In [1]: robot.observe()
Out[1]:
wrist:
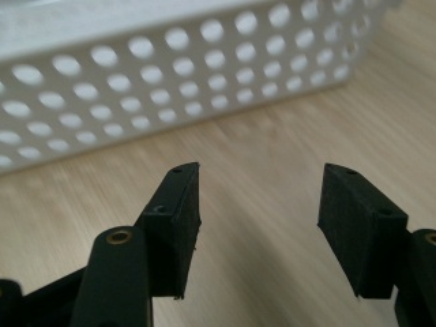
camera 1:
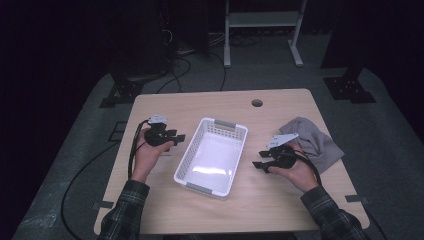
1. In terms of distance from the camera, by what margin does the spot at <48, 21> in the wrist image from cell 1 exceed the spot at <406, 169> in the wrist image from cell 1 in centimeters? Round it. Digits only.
8
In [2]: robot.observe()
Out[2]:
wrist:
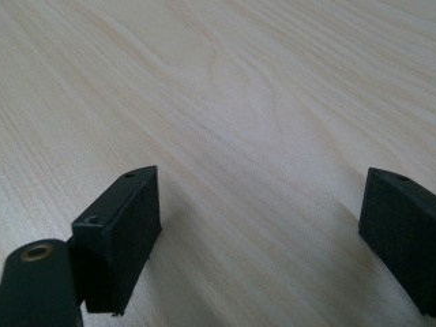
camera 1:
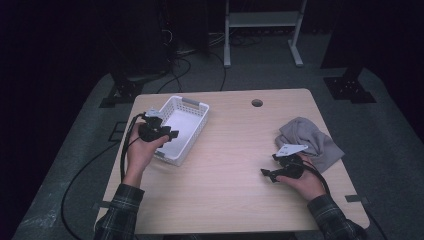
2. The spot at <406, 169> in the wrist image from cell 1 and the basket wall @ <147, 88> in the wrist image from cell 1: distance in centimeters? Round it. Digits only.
14
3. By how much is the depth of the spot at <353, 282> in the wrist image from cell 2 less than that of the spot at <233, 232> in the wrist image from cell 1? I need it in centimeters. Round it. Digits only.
5
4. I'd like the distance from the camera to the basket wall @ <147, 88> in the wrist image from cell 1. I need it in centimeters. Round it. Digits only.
14
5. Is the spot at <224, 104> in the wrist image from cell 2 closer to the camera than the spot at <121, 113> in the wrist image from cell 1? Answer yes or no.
Yes.
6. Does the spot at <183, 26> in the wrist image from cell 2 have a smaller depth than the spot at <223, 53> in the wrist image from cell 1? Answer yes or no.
No.
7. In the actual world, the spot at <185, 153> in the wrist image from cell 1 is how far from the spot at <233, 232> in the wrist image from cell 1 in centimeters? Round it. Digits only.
5
